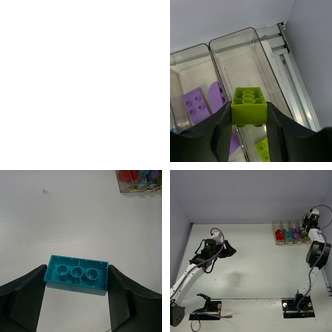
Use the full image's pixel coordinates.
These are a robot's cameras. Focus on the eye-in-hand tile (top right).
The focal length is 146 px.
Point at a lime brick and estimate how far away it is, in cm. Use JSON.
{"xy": [248, 106], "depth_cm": 12.4}
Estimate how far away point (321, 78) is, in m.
0.24
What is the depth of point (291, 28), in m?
0.29
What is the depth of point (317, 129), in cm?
26.8
